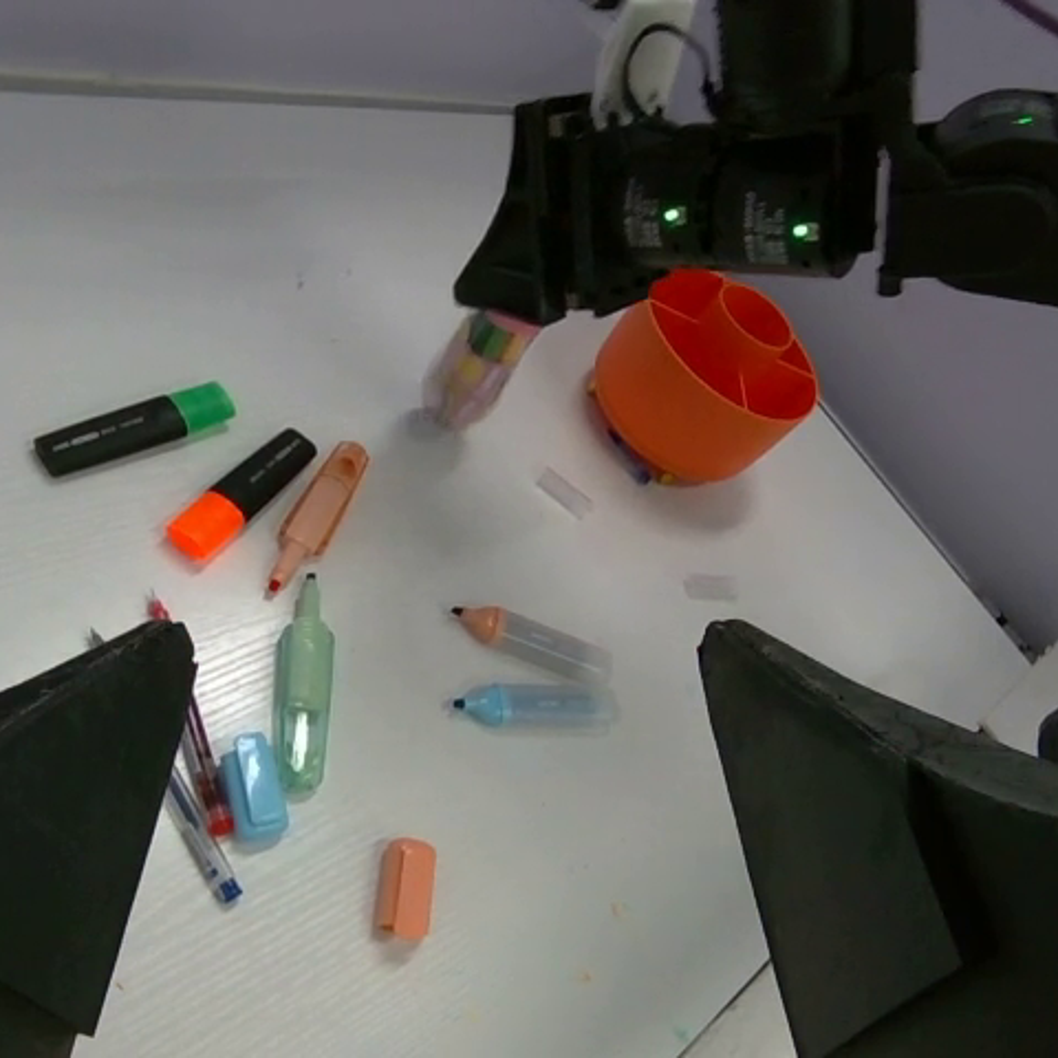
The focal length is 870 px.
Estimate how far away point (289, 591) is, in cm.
44.9
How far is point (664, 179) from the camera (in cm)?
36.4
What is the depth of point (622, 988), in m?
0.413
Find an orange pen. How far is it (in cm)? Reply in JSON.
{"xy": [307, 530], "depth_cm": 46.0}
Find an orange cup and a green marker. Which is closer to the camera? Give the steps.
Orange cup: pixel (704, 373), depth ≈ 60.6 cm
Green marker: pixel (307, 640), depth ≈ 42.3 cm
Depths: 42.3 < 60.6
Closer: green marker
